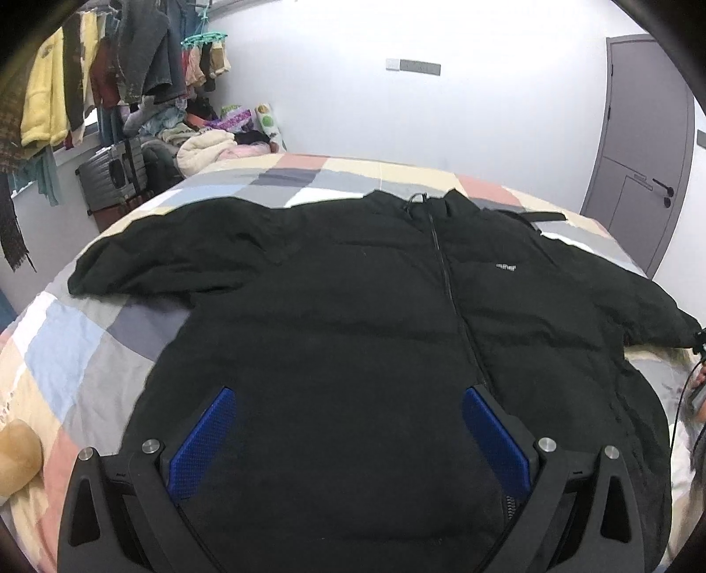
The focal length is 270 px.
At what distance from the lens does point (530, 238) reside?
1.286 feet

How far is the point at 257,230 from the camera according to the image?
0.348 m

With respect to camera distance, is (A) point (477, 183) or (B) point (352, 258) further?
(A) point (477, 183)

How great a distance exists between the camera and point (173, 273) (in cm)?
30.3

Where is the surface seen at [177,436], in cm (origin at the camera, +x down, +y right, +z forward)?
(4.1, -5.6, 6.9)

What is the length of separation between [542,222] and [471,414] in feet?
2.506

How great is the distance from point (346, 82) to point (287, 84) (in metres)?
0.428

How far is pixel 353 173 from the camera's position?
78.1cm

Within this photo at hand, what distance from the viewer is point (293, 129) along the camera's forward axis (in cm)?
163.8

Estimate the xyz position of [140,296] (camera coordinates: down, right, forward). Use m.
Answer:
(-0.019, -0.313, 0.321)

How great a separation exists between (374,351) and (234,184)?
2.457ft

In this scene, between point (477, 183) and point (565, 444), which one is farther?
point (477, 183)

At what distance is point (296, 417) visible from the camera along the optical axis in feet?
0.603

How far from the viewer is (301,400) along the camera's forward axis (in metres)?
0.194

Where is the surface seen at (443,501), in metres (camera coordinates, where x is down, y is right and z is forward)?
(0.119, 0.058, 0.131)

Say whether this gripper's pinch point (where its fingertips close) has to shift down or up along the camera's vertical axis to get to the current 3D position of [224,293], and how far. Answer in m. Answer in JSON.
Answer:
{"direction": "up", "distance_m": 0.053}

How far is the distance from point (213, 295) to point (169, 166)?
179.5 cm

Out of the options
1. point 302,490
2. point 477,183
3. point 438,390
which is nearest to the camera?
point 302,490

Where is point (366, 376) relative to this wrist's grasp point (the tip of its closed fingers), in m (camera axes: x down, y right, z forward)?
(0.018, 0.014, 0.082)

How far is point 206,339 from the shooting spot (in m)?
0.239

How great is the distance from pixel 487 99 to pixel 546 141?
496mm

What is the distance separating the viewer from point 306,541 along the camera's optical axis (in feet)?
0.382

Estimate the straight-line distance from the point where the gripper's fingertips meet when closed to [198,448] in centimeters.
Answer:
7.8

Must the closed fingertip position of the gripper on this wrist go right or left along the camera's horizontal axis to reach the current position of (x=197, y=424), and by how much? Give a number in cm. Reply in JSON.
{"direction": "left", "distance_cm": 5.2}

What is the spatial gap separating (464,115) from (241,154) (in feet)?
4.823

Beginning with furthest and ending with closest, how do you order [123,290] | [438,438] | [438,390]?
[123,290] > [438,390] > [438,438]

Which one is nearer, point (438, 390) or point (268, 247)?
point (438, 390)
